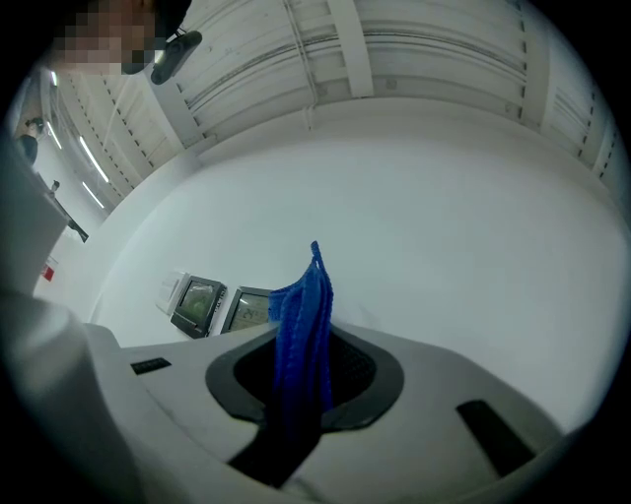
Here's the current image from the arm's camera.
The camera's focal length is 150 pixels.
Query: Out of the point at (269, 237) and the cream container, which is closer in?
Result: not in view
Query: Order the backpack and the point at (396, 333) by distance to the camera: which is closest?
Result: no backpack in this image
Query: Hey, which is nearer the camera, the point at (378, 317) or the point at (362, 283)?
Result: the point at (378, 317)
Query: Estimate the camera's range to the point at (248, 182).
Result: 40.1 centimeters
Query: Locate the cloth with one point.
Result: (304, 331)
